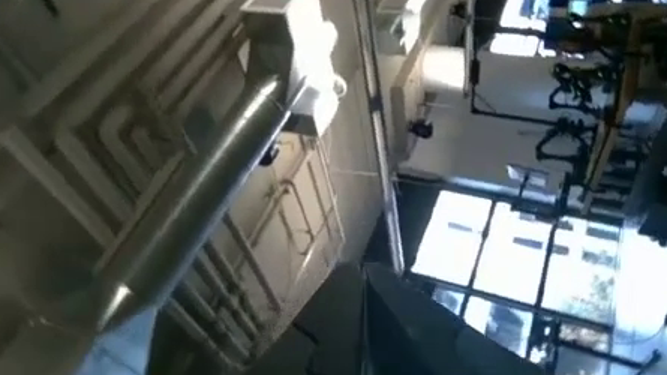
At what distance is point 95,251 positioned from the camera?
2.316 meters

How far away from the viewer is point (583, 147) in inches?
160.82

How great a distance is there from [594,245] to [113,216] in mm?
4305

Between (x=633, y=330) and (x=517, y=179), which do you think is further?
(x=517, y=179)

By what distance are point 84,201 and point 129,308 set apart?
52.3 centimetres

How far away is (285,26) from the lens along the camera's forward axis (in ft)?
9.084

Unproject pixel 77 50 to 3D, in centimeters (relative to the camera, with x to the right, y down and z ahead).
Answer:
(-105.9, -56.6, 200.4)

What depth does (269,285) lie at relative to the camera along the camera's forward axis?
4.084 metres

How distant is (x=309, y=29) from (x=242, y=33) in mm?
407

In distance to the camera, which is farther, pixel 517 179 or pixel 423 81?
pixel 423 81

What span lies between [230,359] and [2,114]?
8.338 ft

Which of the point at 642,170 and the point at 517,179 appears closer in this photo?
the point at 642,170

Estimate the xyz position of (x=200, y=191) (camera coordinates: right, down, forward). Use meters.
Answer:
(-0.687, 0.020, 2.506)

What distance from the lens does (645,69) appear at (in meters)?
3.375

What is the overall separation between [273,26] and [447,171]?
118.47 inches

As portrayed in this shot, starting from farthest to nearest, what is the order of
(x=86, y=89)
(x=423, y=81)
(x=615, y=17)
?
(x=423, y=81) > (x=615, y=17) > (x=86, y=89)

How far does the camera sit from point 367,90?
137.86 inches

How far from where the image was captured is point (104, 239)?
233.9 centimetres

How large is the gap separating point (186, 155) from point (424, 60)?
378.8 cm

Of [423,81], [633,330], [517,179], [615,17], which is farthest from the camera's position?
[423,81]

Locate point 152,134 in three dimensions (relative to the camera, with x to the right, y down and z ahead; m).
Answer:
(-0.928, -0.271, 2.489)

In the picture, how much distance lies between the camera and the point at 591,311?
453.4 centimetres

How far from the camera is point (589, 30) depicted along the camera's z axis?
3.480 m
